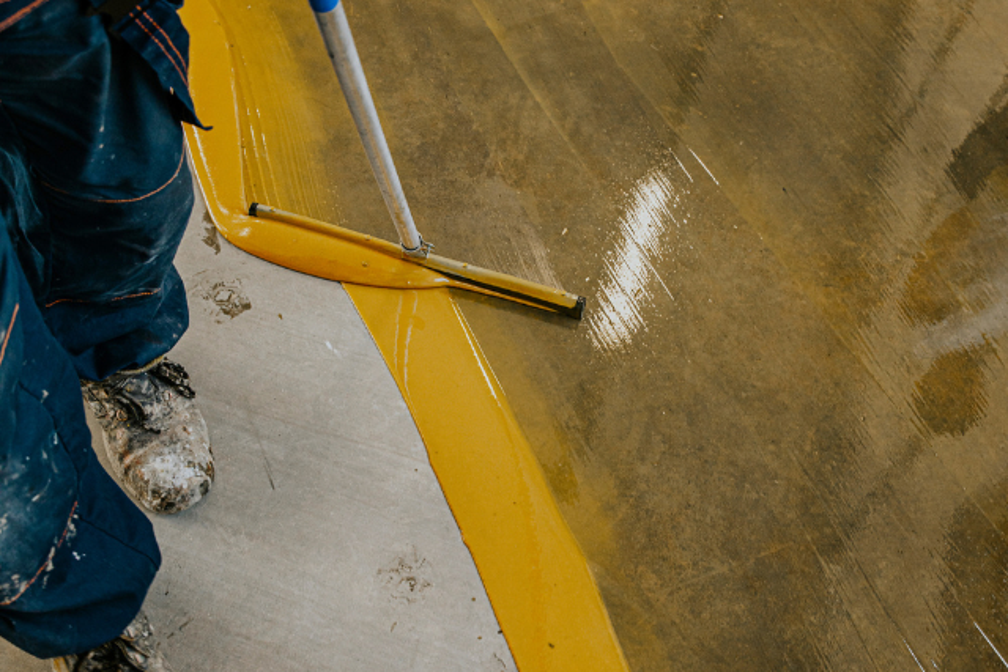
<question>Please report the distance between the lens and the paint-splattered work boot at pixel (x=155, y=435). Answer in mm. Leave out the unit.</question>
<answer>896</answer>
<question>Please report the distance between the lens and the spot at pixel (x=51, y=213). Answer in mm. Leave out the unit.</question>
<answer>667</answer>
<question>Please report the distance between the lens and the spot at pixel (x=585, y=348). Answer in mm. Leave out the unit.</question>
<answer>1011</answer>
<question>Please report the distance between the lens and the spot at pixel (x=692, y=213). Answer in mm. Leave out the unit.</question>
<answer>1099</answer>
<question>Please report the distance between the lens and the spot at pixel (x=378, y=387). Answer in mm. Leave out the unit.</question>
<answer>970</answer>
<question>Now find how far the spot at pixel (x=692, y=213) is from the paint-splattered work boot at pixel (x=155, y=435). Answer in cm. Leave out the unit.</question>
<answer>75.6</answer>
